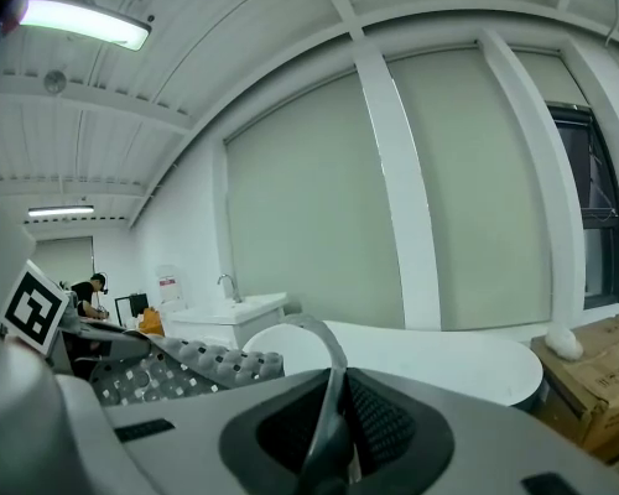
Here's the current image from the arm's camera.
Prompt: Camera-to-point (393, 313) range? Reply in plain English.
Response: Close to 1.13 m.

Prompt: If I'm looking through this camera, how far away is point (255, 139)? Reply in plain English.
Response: Roughly 1.81 m.

Prompt: Tell me the distance between point (359, 279) and point (197, 185). Reply in plain English.
Response: Roughly 2.07 m.

Prompt: Find the distance between point (393, 249) and the camera. Reply in plain English.
Response: Close to 1.15 m.

Prompt: Distance from point (353, 152) to point (503, 185)? Reply in plain English.
Response: Somewhere around 1.04 m.

Prompt: Is point (197, 185) or is point (359, 279) the farther one from the camera? Reply in plain English.
Response: Looks like point (197, 185).

Prompt: Compare the depth of point (503, 185) and point (353, 152); which is closer to the camera? Reply in plain English.
Response: Point (503, 185) is closer.

Prompt: Distance of point (393, 249) relative to point (393, 313)? Reply in plain English.
Response: That's roughly 0.44 m.

